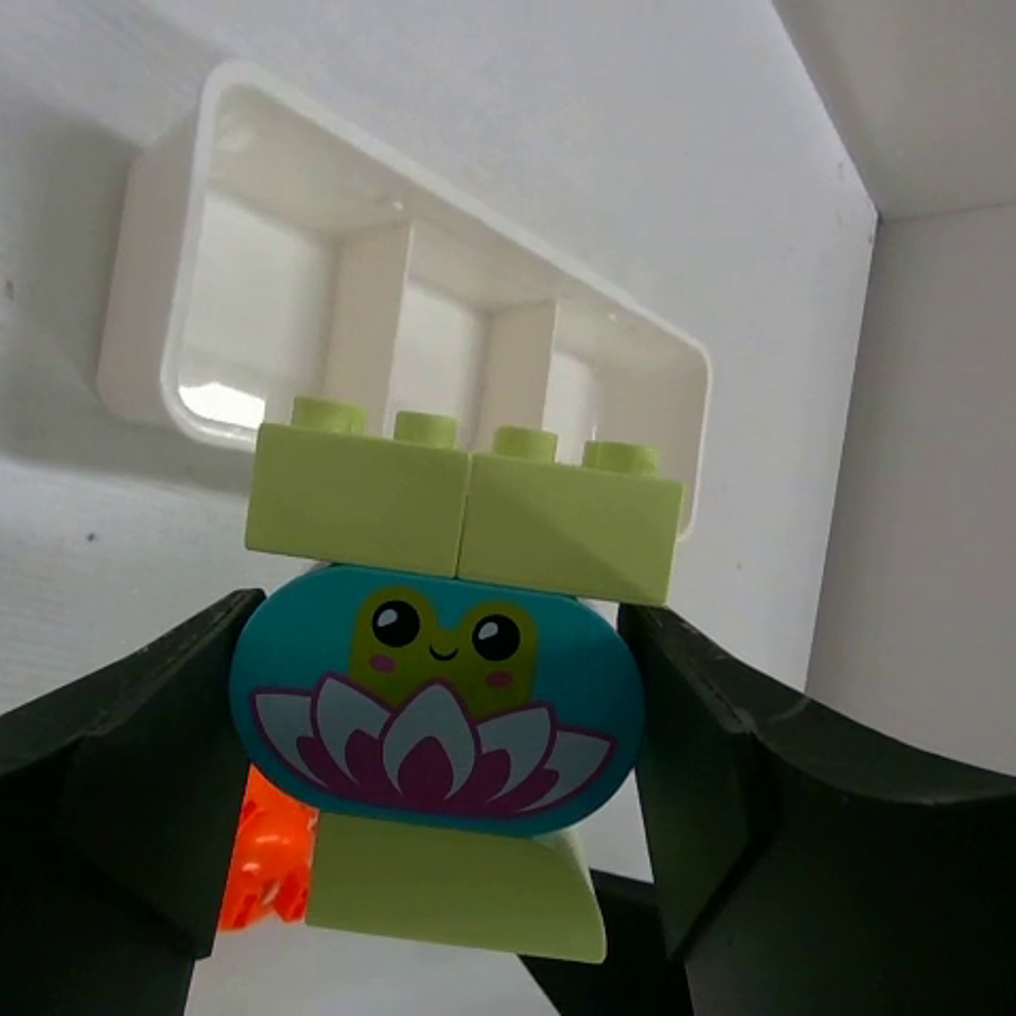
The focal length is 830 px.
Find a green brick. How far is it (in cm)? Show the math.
Pixel: (341, 496)
Edges: (255, 471), (465, 498)
Apparent size = √((465 − 255)² + (498 − 471)²) = 212 px
Actual size ≈ 3.1 cm
Depth = focal length × actual size / apparent size = 830 × 3.1 / 212 = 12.1 cm
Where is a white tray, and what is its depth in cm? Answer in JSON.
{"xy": [299, 263], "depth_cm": 29.2}
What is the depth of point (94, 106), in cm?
24.0
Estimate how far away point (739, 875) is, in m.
0.085
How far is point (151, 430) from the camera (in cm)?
26.0
